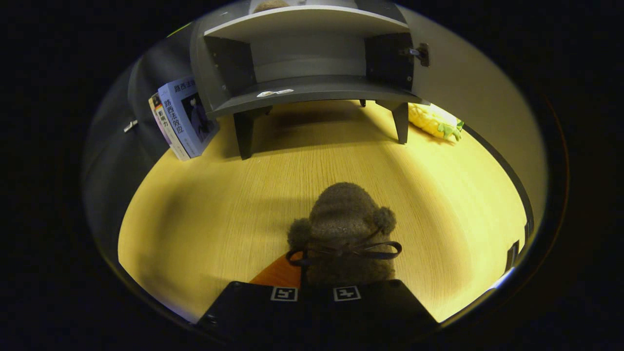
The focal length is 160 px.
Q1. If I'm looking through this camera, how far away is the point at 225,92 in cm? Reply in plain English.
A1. It's roughly 22.5 centimetres from the lens.

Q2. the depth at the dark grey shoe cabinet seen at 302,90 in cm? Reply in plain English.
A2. Depth: 20.7 centimetres.

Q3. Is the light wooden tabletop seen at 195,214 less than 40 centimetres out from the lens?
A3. Yes

